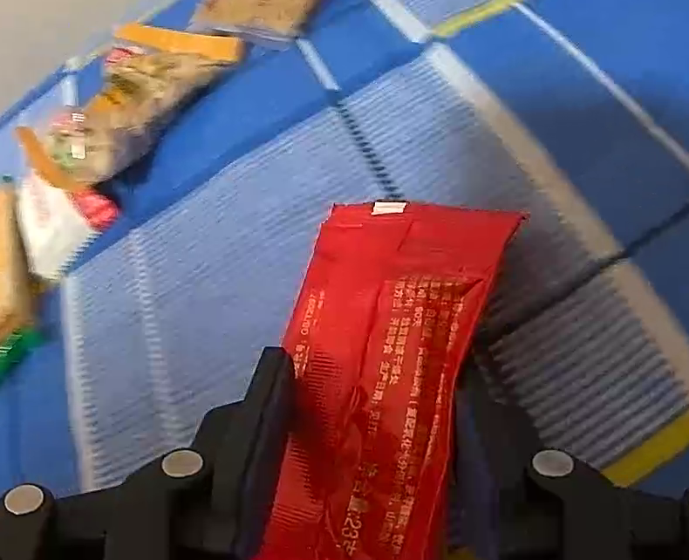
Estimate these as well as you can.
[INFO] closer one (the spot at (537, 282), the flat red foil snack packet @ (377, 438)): flat red foil snack packet @ (377, 438)
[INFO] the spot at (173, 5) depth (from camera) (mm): 278
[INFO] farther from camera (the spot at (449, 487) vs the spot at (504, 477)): spot at (449, 487)
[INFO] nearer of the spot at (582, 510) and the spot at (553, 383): spot at (582, 510)
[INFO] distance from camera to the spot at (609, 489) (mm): 69
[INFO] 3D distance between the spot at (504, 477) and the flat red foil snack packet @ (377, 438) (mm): 36
